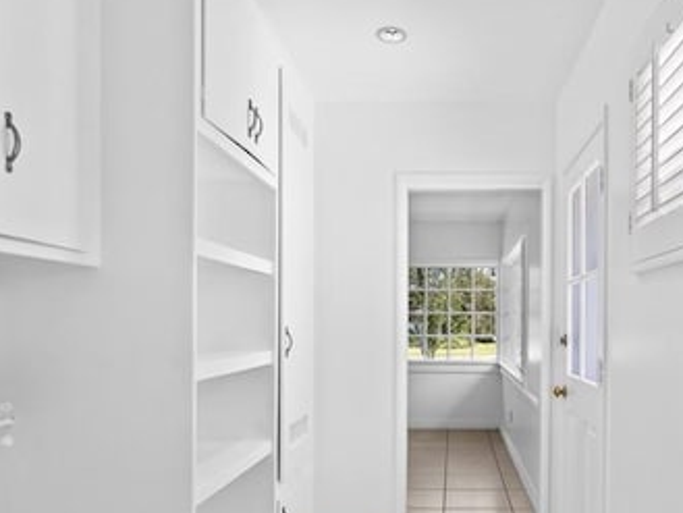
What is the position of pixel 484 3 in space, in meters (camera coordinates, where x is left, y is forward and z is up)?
(-0.55, 2.62, 0.96)

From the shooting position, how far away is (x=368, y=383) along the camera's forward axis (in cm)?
364

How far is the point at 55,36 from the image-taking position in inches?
79.2

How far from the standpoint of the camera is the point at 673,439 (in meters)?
1.59

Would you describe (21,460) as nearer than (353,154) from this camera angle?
Yes

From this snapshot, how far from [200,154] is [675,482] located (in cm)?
185

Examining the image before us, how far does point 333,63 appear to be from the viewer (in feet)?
10.9

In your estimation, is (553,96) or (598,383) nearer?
(598,383)

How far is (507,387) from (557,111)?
11.3 ft

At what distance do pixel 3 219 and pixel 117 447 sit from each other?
0.72 metres

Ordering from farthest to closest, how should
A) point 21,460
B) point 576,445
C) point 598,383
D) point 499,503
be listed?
point 499,503
point 576,445
point 598,383
point 21,460

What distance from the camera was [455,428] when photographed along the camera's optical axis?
278 inches

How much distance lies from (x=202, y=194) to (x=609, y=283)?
5.12ft

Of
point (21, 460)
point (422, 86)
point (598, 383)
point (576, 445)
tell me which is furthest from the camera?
point (422, 86)

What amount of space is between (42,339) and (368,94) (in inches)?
84.1

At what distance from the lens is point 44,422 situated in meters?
2.10

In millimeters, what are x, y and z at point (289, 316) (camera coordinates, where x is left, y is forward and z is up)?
(221, 3184, -279)

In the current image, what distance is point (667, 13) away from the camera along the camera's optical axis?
170cm

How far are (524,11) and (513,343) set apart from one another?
387cm

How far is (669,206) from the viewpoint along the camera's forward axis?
1648 mm

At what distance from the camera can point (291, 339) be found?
3.20 m

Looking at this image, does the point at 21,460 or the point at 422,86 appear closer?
the point at 21,460

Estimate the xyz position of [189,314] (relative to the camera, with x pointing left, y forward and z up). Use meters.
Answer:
(0.43, 2.08, -0.17)
